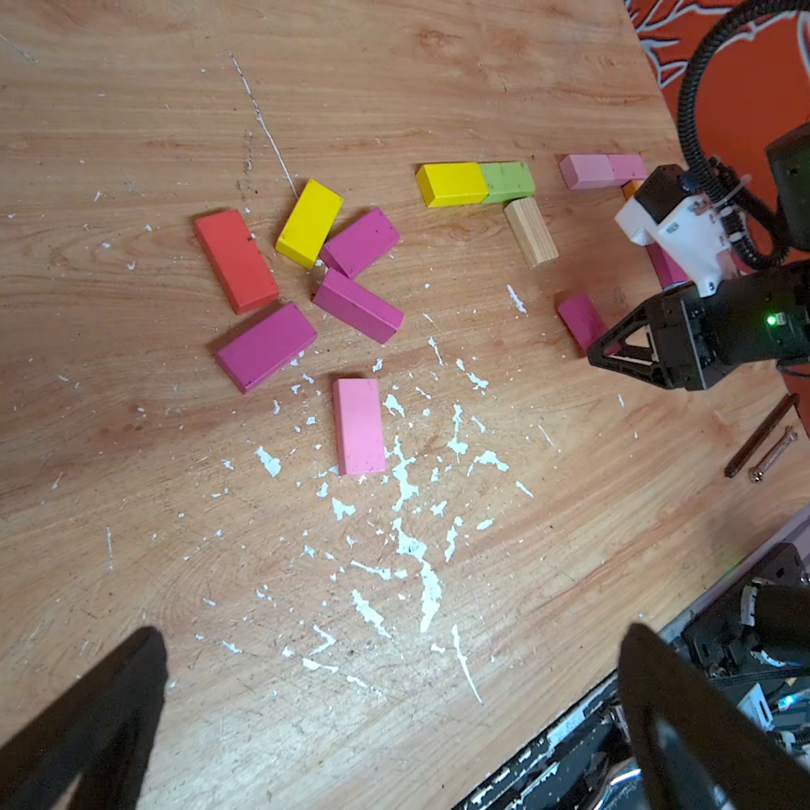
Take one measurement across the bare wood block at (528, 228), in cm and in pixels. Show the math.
Actual span ≈ 6.0 cm
Opposite edges: (516, 200), (544, 262)
Span in pixels = sqrt((544 - 516)^2 + (262 - 200)^2) = 68 px
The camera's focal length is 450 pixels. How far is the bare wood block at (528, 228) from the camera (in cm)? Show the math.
Distance = focal length * actual span / span in pixels = 450 * 6.0 / 68 = 39.7 cm
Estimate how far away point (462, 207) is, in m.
0.405
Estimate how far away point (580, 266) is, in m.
0.451
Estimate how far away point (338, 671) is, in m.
0.272
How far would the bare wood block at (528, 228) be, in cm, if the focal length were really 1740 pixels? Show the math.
Distance = focal length * actual span / span in pixels = 1740 * 6.0 / 68 = 153.5 cm
